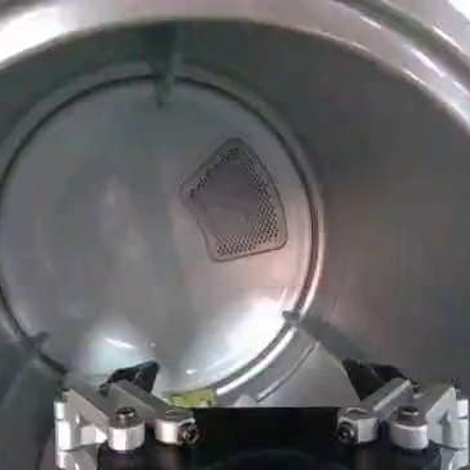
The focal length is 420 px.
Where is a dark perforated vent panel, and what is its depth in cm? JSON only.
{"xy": [236, 201], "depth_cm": 74.4}
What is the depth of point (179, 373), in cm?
77.7
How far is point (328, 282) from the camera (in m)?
0.72
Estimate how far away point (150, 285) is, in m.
0.76
